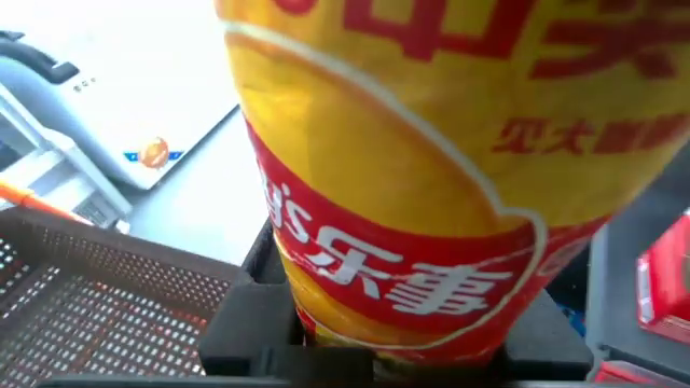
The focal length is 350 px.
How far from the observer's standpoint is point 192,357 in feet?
1.211

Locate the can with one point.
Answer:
[432, 194]
